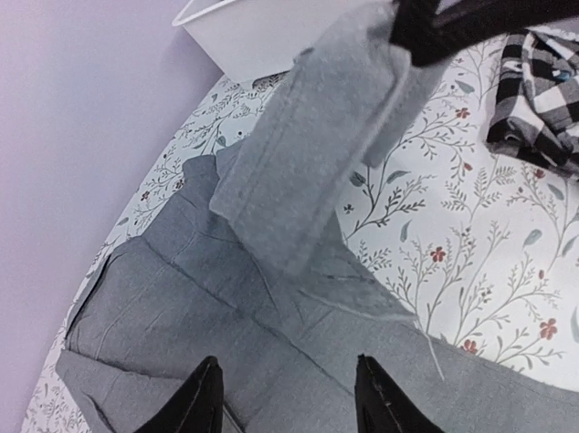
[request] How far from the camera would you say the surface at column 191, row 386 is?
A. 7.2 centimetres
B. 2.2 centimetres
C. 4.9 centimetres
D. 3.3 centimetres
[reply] A
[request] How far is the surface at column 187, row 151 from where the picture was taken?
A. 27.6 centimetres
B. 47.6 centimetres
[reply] B
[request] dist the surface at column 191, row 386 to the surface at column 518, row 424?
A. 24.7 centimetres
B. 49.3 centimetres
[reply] A
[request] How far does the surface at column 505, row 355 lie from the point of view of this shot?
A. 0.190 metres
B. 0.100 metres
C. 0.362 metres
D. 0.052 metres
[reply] A
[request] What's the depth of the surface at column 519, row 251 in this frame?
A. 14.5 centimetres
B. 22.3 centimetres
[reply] B
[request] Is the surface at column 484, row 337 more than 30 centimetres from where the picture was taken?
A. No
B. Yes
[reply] A
